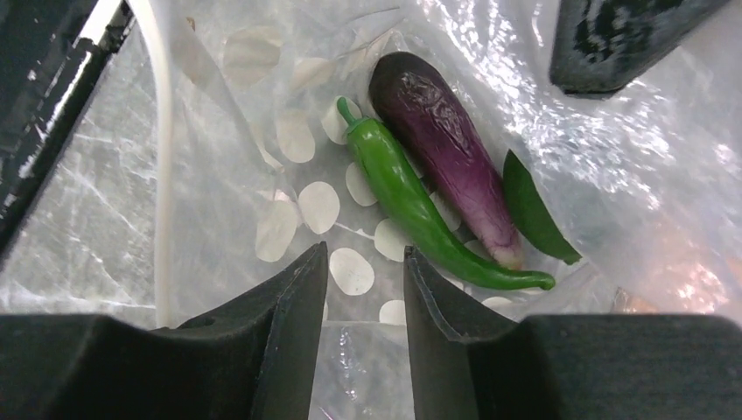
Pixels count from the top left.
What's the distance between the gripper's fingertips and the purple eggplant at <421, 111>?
10.9 cm
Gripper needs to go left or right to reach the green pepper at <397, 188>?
Right
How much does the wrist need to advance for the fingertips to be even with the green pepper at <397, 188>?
6.9 cm
